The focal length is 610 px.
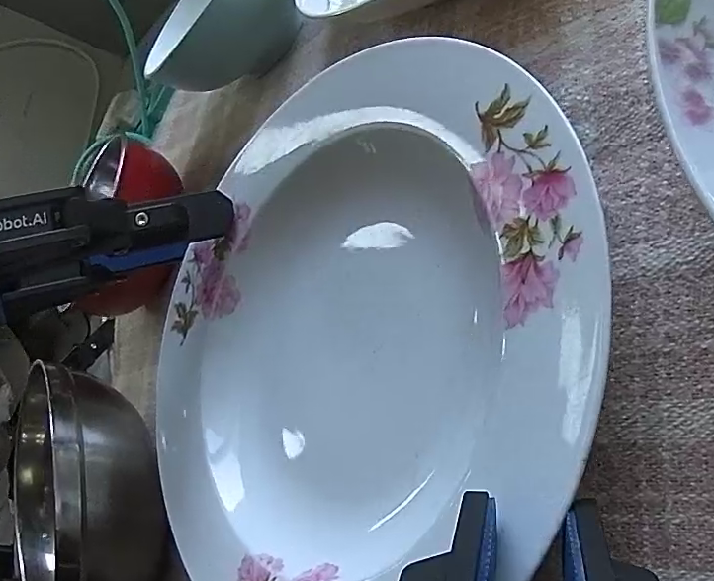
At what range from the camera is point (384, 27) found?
0.838 ft

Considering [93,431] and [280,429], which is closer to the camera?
[280,429]

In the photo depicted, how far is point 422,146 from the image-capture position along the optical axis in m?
0.176

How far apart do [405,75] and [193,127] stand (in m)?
0.266

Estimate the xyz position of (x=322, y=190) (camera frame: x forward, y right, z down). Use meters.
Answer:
(0.218, -0.013, -0.036)

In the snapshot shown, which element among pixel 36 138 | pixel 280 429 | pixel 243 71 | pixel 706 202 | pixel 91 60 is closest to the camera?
pixel 706 202

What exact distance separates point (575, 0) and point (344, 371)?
141 millimetres

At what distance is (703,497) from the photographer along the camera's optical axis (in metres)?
0.107

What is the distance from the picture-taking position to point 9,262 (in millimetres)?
177

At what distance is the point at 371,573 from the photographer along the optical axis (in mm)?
150

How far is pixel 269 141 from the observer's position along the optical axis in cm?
24.1

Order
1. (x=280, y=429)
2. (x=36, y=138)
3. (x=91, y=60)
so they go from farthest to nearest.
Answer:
(x=91, y=60), (x=36, y=138), (x=280, y=429)

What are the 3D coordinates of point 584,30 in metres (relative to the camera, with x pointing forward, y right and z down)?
(0.167, 0.065, -0.082)

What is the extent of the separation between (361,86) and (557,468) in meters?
0.144

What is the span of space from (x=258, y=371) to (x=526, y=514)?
5.35 inches

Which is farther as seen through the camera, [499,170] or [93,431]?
[93,431]

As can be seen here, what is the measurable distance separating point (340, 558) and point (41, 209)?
14.4 centimetres

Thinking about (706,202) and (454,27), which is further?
(454,27)

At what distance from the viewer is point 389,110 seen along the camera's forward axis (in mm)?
188

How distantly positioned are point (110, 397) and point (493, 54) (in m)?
0.243

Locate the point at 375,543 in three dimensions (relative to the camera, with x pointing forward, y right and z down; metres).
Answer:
(0.158, 0.003, 0.069)

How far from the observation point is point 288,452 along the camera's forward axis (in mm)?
204

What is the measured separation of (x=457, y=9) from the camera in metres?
0.220
